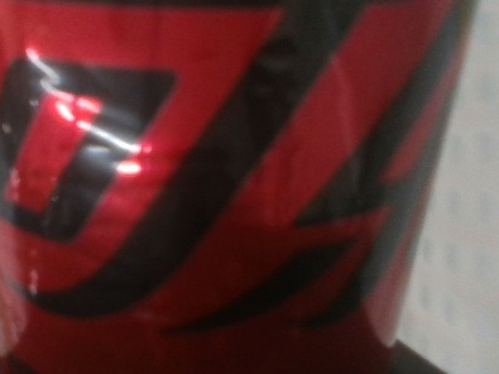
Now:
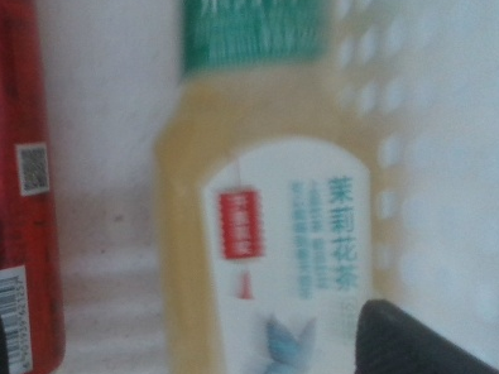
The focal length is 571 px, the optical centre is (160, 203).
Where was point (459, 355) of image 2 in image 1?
on the gripper
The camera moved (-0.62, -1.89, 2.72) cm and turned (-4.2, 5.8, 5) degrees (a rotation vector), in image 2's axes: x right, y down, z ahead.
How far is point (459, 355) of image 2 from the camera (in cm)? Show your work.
In image 1: it moves with the camera, so can't triangulate
Depth ≈ 9.3 cm
